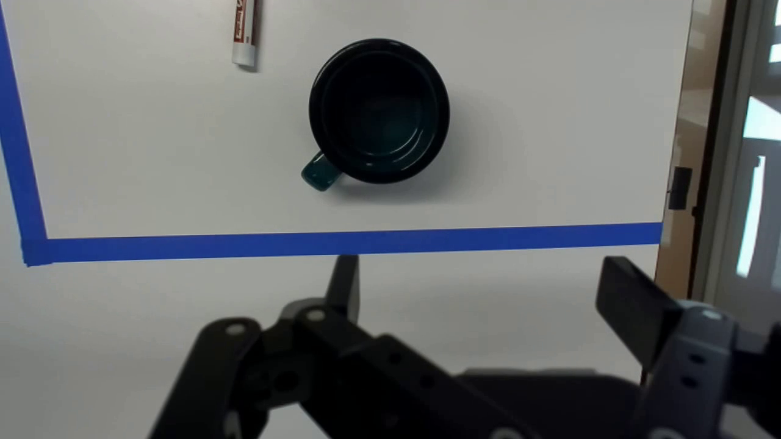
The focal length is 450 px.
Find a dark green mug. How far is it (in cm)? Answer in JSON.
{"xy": [378, 98], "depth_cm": 40.0}
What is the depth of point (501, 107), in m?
0.420
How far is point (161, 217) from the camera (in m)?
0.424
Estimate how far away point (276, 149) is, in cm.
41.5
